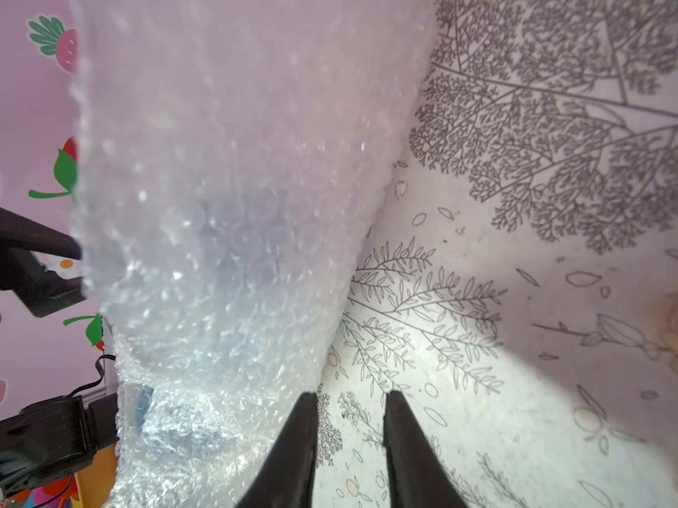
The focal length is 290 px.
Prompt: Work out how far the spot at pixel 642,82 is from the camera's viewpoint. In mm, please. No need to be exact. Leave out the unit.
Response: 76

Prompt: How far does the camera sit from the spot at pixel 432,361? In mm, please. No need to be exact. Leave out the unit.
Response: 129

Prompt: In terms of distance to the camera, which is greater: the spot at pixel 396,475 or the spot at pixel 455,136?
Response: spot at pixel 455,136

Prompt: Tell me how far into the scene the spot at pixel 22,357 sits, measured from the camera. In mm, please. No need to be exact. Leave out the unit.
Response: 597

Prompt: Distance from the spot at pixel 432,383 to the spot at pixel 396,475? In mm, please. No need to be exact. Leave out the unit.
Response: 59

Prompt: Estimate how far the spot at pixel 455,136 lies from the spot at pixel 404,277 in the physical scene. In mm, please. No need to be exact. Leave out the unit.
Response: 60

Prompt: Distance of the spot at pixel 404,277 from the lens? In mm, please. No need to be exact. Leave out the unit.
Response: 134

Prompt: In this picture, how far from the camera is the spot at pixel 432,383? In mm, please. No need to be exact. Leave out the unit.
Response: 130

